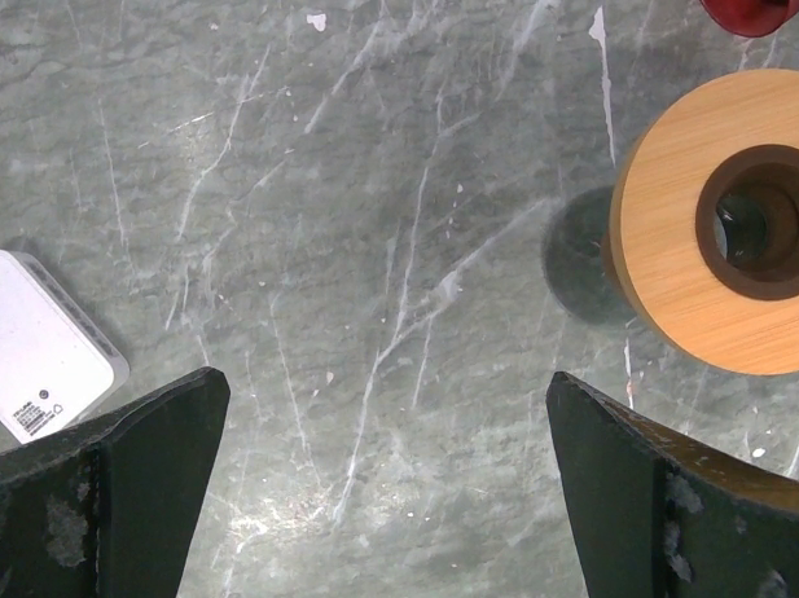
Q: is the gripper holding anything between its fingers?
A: No, there's nothing between the fingers.
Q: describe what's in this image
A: A wrist camera view looks down on a grey marbled surface with a white rounded-corner object at left, a round wooden piece with a dark brown ring at right, part of a red object at top right, and two dark gripper fingers at the bottom.
Q: Please report the distance between the fingertips and the small white box seen at 21,342. Answer in a sentence.
A: From the end effector fingertips to the small white box seen at 21,342 it is 277 mm.
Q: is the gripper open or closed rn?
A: It's open.
